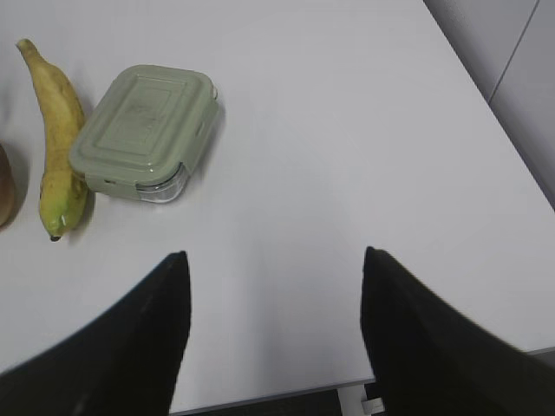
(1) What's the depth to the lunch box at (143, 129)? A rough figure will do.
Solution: The depth is 0.38 meters.
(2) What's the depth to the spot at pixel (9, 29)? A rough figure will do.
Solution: The depth is 0.57 meters.
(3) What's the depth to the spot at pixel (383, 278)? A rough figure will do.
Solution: The depth is 0.10 meters.
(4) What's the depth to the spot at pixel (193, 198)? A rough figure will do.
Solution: The depth is 0.41 meters.
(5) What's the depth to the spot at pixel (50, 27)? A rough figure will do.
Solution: The depth is 0.57 meters.
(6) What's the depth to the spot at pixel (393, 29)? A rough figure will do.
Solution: The depth is 0.54 meters.
